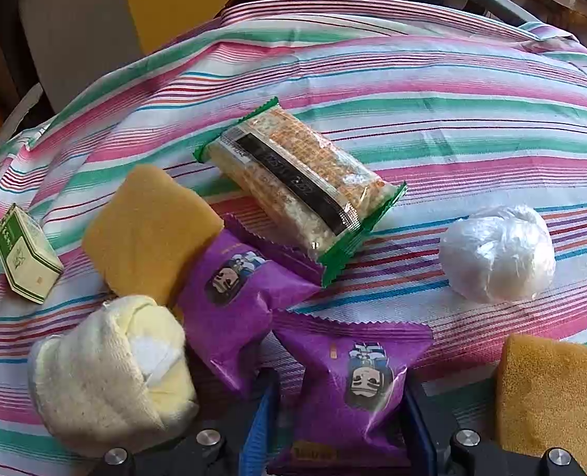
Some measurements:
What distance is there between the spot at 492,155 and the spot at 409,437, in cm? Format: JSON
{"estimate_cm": 16.5}
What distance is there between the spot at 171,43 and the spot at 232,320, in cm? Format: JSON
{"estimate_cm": 36.9}
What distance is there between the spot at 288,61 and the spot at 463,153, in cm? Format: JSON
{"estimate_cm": 16.6}
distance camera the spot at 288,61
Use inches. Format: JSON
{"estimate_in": 9.7}
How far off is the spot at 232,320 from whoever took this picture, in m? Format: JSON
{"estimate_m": 0.105}
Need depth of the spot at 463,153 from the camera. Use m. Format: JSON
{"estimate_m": 0.166}
